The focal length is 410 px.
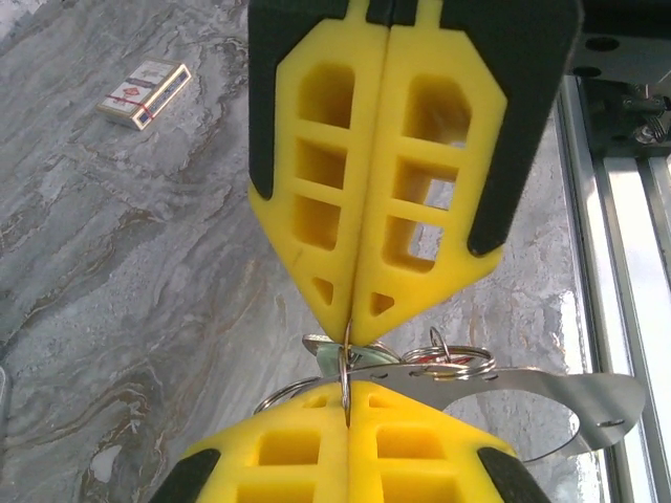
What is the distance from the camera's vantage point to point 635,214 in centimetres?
28.3

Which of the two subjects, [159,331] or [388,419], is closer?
[388,419]

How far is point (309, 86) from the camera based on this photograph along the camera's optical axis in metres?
0.073

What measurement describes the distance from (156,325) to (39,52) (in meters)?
0.488

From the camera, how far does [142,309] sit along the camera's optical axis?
0.315 m

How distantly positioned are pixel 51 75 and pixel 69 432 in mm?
459

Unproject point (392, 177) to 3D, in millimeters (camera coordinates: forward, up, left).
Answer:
(71, 13, -9)

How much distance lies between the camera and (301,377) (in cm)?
26.7

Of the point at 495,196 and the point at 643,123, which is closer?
the point at 495,196

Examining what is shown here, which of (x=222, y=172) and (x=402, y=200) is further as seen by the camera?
(x=222, y=172)

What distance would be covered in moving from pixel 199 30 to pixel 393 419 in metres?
0.559

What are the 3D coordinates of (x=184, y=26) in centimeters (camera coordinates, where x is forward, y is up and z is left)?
(51.7, 28.6, 19.9)

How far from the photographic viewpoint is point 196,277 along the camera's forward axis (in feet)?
1.055

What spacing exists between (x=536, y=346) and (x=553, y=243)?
7.6 cm

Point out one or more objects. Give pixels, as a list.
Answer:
- small silvery metal keys (587, 403)
- thin grey wire keyring (345, 361)

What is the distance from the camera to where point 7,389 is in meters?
0.299

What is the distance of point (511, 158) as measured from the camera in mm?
62

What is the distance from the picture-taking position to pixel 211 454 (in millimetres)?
63
